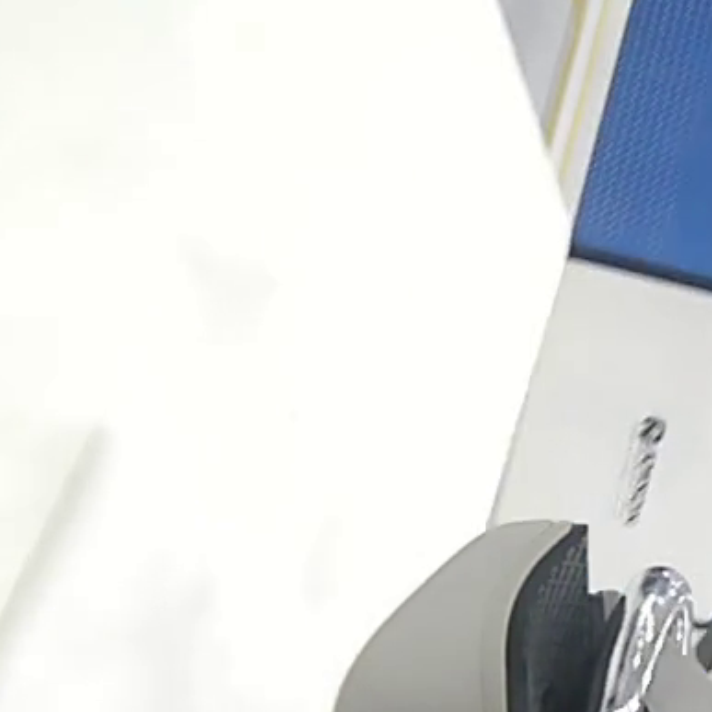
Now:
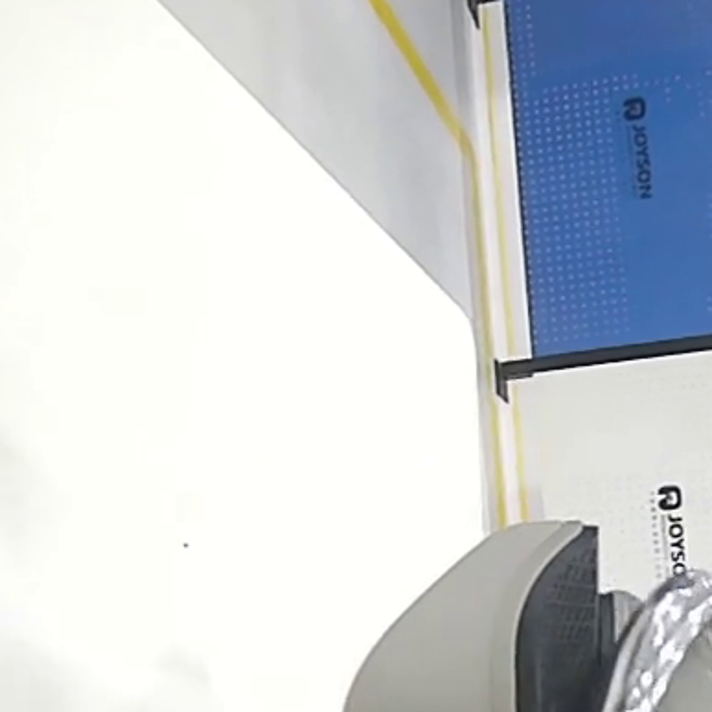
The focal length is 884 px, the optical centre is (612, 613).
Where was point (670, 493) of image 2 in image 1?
[653, 426]
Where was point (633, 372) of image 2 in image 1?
[658, 292]
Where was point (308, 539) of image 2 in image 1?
[385, 433]
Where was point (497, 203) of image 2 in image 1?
[585, 68]
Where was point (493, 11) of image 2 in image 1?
out of view
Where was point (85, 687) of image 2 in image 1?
[182, 551]
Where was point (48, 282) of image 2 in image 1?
[275, 141]
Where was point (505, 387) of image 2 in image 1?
hidden
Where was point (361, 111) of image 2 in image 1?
out of view
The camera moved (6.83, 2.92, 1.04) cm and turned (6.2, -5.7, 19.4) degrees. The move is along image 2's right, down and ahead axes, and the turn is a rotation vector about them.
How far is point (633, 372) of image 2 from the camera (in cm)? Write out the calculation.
In image 1: (658, 292)
Lens distortion: small
Without the rotation = (658, 292) rotated by (-6.2, 5.7, -19.4) degrees = (651, 382)
Shift in x = 651 - 633 = 18 px
Pixels from centre = 651 - 612 = 39 px
Depth = (focal length * move right - pixels from centre * move ahead) / shift = (884 * 6.83 - 39 * 1.04) / 18 = (6037.72 - 40.56) / 18 = 5997.16 / 18 = 333.2 cm
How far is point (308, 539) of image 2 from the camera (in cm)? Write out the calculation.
In image 1: (385, 433)
Lens distortion: small
Without the rotation = (385, 433) rotated by (-6.2, 5.7, -19.4) degrees = (448, 600)
Shift in x = 448 - 308 = 140 px
Pixels from centre = 448 - 612 = -164 px
Depth = (focal length * move right - pixels from centre * move ahead) / shift = (884 * 6.83 - (-164) * 1.04) / 140 = (6037.72 - (-170.56)) / 140 = 6208.28 / 140 = 44.3 cm
